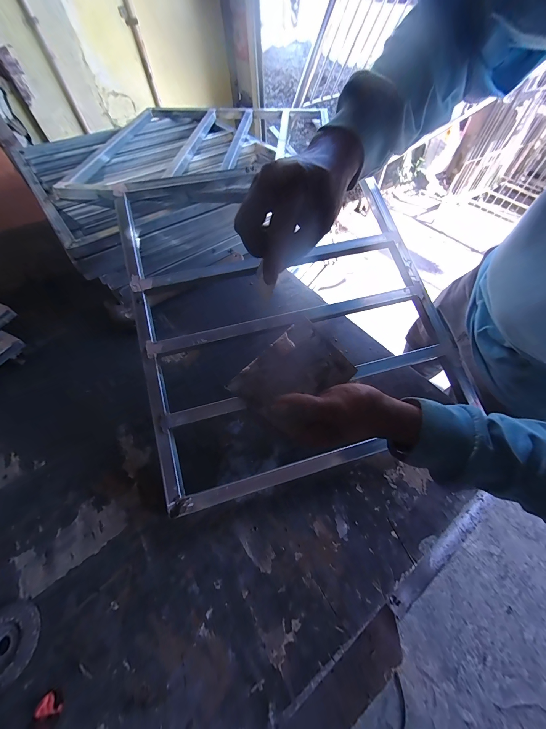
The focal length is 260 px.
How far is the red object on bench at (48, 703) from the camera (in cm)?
26.1
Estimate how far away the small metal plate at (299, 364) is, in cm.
28.3
